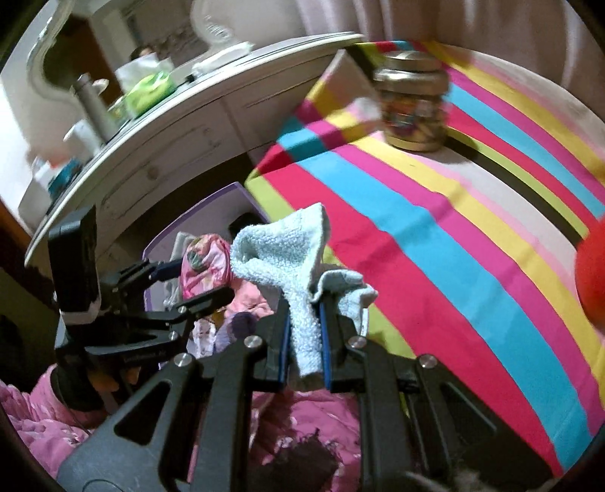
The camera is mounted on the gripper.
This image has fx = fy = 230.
Guess how far the point at x=148, y=175 is from the lens. Roughly is fine. Don't use digits.
forty-three centimetres

Along the viewing direction, how far away is the point at x=120, y=128? Roughly is fine. Don't use digits.
forty-three centimetres

Which one's nearer, the point at x=351, y=160 or the point at x=217, y=133?
the point at x=351, y=160

